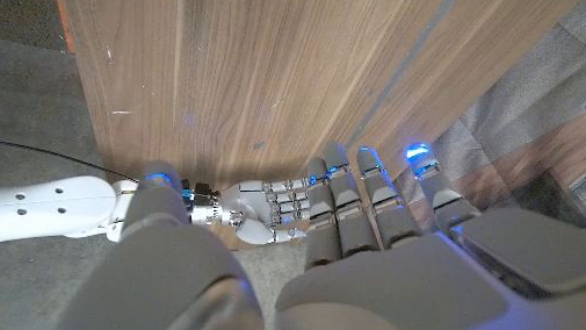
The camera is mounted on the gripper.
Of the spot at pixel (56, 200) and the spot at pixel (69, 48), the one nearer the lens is the spot at pixel (56, 200).
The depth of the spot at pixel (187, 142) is 456 millimetres.
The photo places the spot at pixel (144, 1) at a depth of 294 millimetres.
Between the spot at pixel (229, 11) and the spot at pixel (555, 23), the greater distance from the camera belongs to the spot at pixel (555, 23).
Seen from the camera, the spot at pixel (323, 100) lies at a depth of 469 millimetres.
